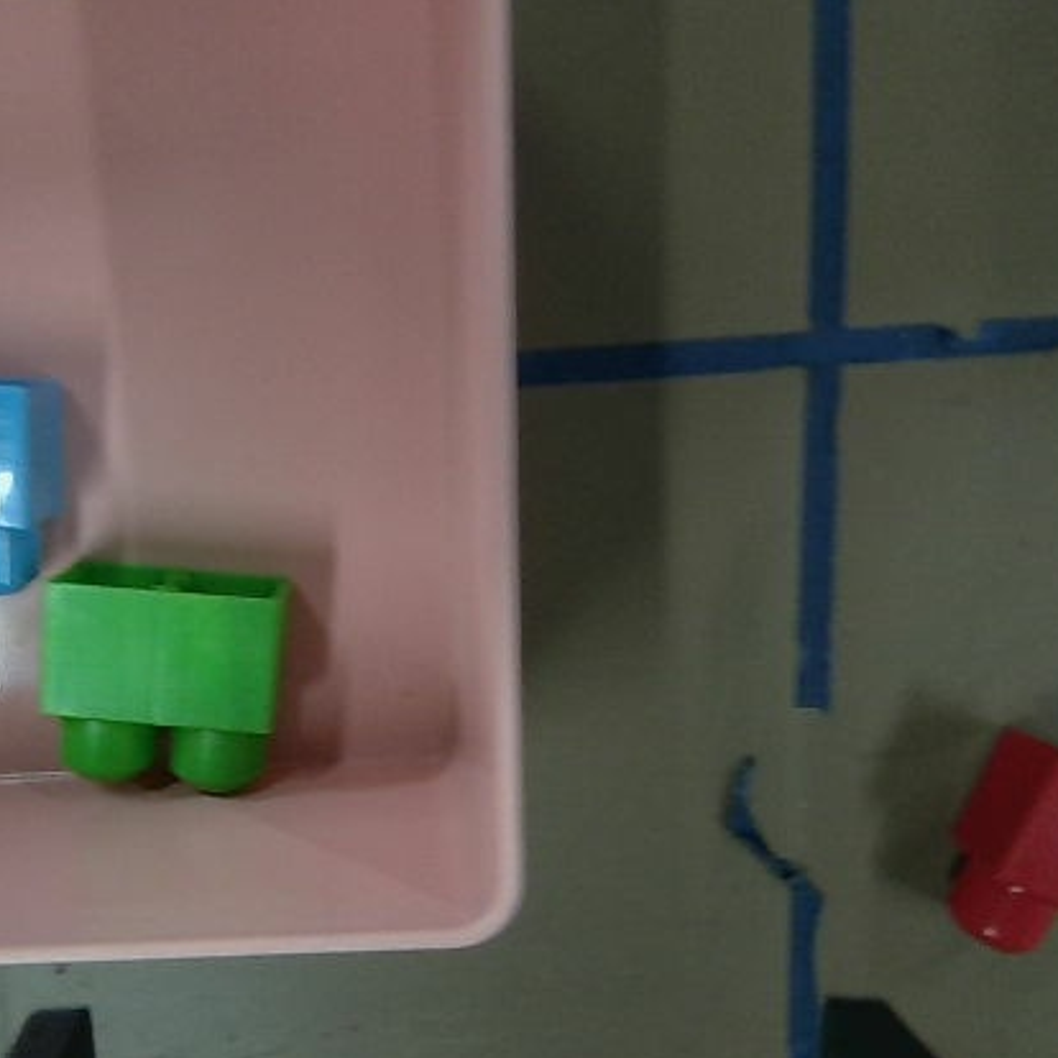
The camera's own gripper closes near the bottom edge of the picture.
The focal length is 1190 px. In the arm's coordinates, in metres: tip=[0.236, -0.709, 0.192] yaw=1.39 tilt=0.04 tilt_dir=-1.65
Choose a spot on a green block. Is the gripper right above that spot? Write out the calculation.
Green block: pixel (149, 647)
Where the gripper would land: (432, 724)
Offset right in the image: about -0.075 m
Offset up in the image: about 0.029 m
Image right, in the arm's axes = (cos(yaw), sin(yaw)) = (cos(1.39), sin(1.39)) = (0.180, 0.984)
Image up, in the arm's axes = (-sin(yaw), cos(yaw)) = (-0.984, 0.180)
Move = offset right * image right + offset up * image up = -0.075 * (0.180, 0.984) + 0.029 * (-0.984, 0.180) = (-0.042, -0.069) m
Goal = tip + move = (0.236, -0.709) + (-0.042, -0.069) = (0.194, -0.778) m
Length of the move = sqrt((-0.042)^2 + (-0.069)^2) = 0.081 m
Lined up (within 0.02 m)? 0.081 >= 0.02, so no
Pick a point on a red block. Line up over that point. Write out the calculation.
Red block: pixel (1049, 831)
Where the gripper would land: (432, 724)
Offset right in the image: about 0.165 m
Offset up in the image: about -0.026 m
Image right, in the arm's axes = (cos(yaw), sin(yaw)) = (cos(1.39), sin(1.39)) = (0.180, 0.984)
Image up, in the arm's axes = (-sin(yaw), cos(yaw)) = (-0.984, 0.180)
Move = offset right * image right + offset up * image up = 0.165 * (0.180, 0.984) + (-0.026) * (-0.984, 0.180) = (0.055, 0.158) m
Goal = tip + move = (0.236, -0.709) + (0.055, 0.158) = (0.291, -0.551) m
Length of the move = sqrt(0.055^2 + 0.158^2) = 0.167 m
Lined up before the move (within 0.02 m)? 0.167 >= 0.02, so no
